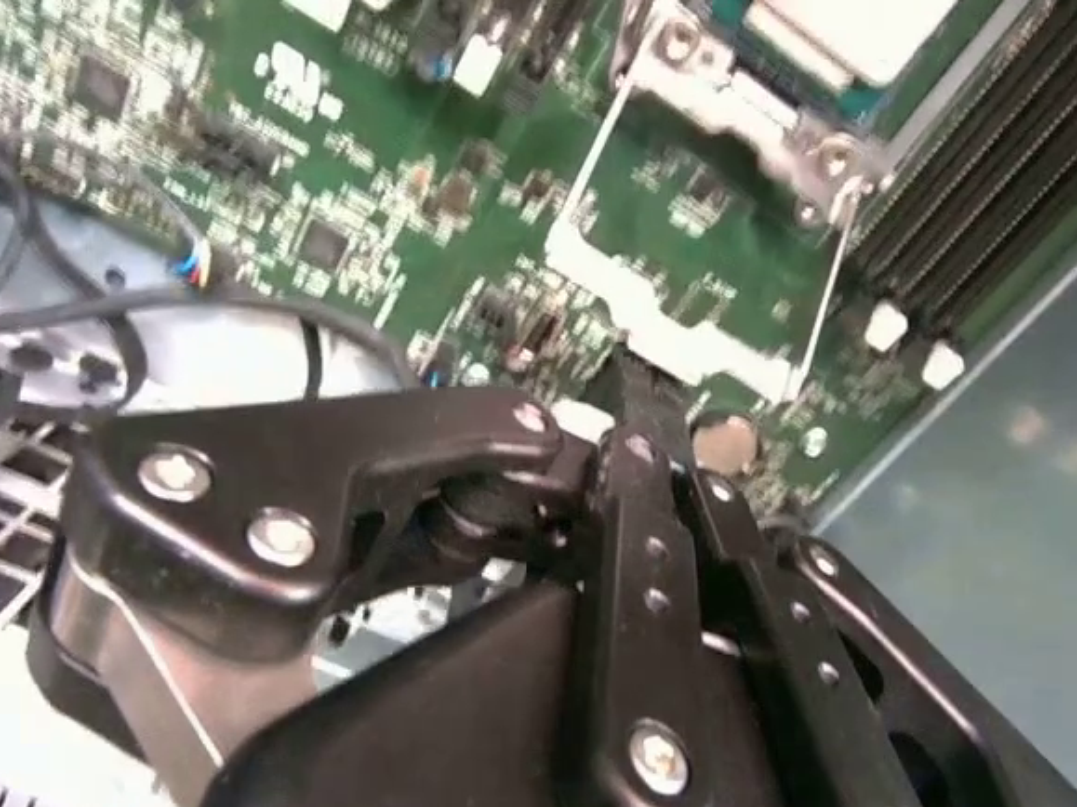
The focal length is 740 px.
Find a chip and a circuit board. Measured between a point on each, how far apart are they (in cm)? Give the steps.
Chip: at (99, 88), depth ≈ 17.0 cm
Circuit board: at (406, 203), depth ≈ 18.4 cm
Gap in the image plane ≈ 7.2 cm
Depth gap = 18.4 - 17.0 = 1.4 cm
Straight-line distance = sqrt(gap in the image plane^2 + depth gap^2) = sqrt(7.2^2 + 1.4^2) = 7.3 cm
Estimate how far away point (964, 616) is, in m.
0.25
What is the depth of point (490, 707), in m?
0.07
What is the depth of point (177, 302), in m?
0.18
